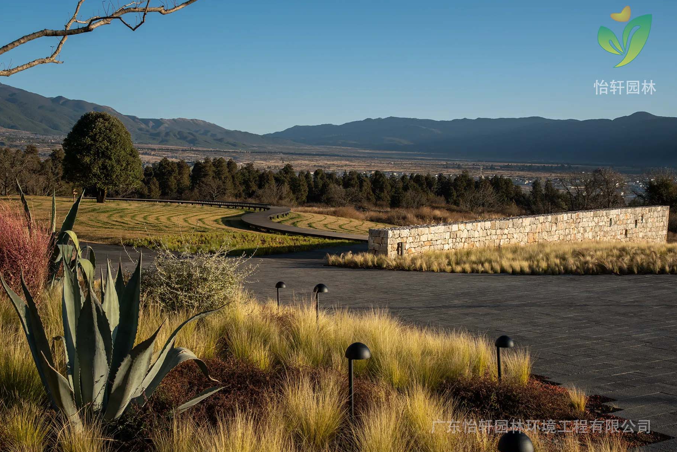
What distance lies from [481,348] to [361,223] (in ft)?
97.4

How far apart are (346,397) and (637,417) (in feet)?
7.58

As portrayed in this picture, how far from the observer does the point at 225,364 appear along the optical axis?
17.1 ft

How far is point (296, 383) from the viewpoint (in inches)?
181

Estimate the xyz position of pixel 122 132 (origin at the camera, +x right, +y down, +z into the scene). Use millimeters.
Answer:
(-12457, -5381, 33109)

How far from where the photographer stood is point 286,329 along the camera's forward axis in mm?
6504

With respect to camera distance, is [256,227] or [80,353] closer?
[80,353]

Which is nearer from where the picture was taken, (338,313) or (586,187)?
(338,313)

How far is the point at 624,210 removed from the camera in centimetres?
2568

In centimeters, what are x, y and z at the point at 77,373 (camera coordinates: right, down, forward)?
(-177, 99, 387)

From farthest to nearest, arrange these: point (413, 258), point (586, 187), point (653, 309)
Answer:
point (586, 187) > point (413, 258) > point (653, 309)

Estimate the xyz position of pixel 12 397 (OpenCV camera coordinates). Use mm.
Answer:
(-2484, 1303, 4344)

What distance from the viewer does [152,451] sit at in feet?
11.6

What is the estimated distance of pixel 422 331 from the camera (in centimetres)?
711

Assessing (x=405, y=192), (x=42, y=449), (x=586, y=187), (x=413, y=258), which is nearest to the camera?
(x=42, y=449)

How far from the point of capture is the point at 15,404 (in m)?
3.94

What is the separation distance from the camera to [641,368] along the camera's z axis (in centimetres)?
595

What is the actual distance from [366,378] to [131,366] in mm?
2330

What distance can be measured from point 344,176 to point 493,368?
5111 centimetres

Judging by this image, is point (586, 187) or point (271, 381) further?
point (586, 187)

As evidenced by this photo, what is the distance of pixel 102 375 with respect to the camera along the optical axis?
3823 mm

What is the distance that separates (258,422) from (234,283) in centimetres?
401

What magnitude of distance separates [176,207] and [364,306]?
27.0 metres
